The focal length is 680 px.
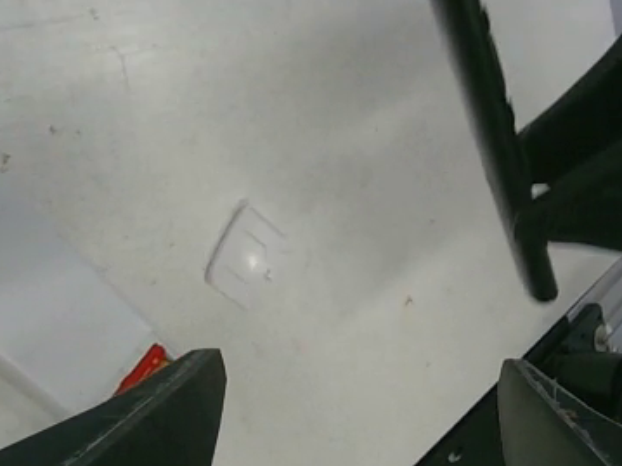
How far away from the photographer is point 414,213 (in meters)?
0.463

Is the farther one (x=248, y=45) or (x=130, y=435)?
(x=248, y=45)

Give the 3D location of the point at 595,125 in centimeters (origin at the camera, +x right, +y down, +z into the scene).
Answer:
(11.8, -4.5, 27.6)

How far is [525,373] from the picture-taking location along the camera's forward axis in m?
0.125

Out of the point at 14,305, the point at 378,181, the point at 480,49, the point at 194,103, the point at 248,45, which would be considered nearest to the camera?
the point at 480,49

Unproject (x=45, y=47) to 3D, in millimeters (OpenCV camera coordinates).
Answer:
(-110, -77, 303)

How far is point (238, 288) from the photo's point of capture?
14.18 inches

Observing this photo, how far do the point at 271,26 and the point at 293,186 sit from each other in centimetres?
8.7

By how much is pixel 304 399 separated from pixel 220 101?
0.556ft

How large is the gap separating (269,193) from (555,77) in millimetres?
352

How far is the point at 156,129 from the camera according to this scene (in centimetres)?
33.5

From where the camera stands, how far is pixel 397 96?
456 millimetres

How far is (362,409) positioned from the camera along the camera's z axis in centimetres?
42.1

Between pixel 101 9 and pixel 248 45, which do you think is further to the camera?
pixel 248 45

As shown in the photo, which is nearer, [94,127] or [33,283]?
[33,283]

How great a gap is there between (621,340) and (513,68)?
0.325m

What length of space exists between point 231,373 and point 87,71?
6.25 inches

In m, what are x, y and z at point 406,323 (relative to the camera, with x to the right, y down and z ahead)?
(0.064, 0.061, 0.452)

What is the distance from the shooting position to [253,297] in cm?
36.6

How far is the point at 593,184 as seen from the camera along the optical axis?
0.236 meters

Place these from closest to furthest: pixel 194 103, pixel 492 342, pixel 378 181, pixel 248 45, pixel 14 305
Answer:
pixel 14 305 → pixel 194 103 → pixel 248 45 → pixel 378 181 → pixel 492 342

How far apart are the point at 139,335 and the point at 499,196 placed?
0.545 ft

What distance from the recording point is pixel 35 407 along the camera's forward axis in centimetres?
29.0
